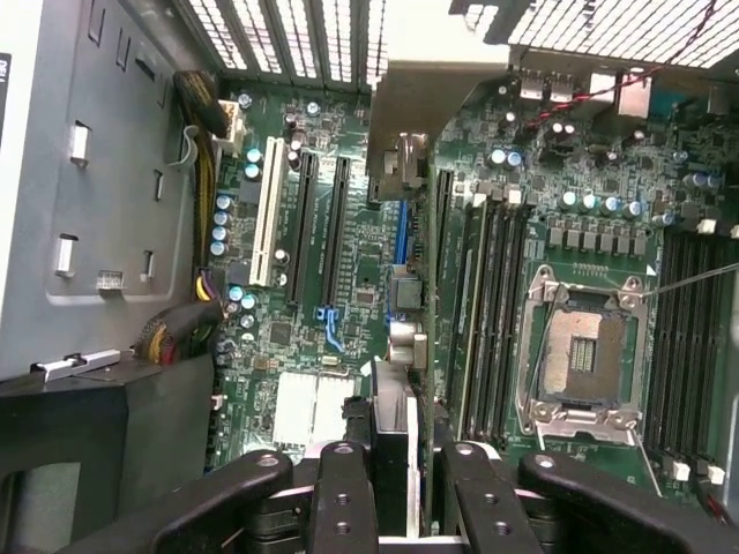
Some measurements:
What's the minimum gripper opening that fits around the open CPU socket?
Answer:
Approx. 7.7 cm
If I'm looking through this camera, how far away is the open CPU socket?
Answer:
Approx. 27.3 cm
